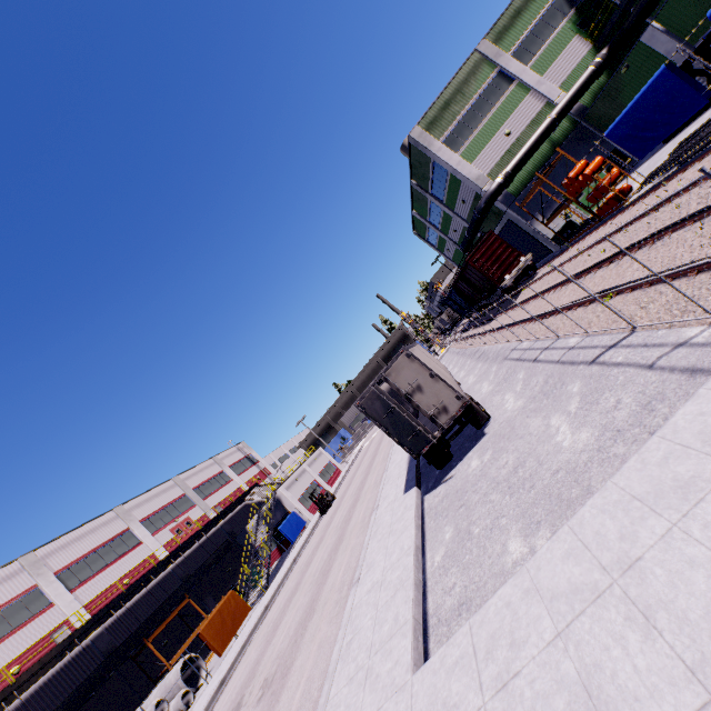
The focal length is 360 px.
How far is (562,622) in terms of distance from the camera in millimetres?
3824

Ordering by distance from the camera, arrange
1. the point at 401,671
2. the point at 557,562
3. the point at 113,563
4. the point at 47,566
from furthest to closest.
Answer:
1. the point at 113,563
2. the point at 47,566
3. the point at 401,671
4. the point at 557,562

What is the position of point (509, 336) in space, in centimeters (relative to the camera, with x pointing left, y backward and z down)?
(-806, -1862, -102)

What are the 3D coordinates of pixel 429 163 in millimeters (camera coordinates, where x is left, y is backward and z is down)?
(-6442, -31000, -16711)

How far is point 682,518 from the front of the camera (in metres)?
3.54

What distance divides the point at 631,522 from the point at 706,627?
1.33 metres

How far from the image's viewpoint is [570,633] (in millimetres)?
3658

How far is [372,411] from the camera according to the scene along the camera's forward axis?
40.0 feet

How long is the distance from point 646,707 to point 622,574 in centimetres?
115

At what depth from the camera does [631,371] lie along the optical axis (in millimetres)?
6633

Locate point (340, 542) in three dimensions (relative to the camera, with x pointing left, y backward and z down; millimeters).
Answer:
(763, -18078, 9519)

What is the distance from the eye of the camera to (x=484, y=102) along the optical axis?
28062 mm

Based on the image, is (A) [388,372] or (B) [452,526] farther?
(A) [388,372]

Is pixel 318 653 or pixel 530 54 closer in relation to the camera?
pixel 318 653

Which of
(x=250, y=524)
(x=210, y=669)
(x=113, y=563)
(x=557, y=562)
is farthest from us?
(x=250, y=524)

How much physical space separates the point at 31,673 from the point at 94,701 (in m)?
5.67

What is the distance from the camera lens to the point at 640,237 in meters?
11.9

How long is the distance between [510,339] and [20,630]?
34.4 metres

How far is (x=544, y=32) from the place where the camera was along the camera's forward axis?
27.2 metres

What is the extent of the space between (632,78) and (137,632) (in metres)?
49.1

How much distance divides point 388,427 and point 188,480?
1538 inches

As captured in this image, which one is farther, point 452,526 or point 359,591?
point 359,591

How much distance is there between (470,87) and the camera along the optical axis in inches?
1107
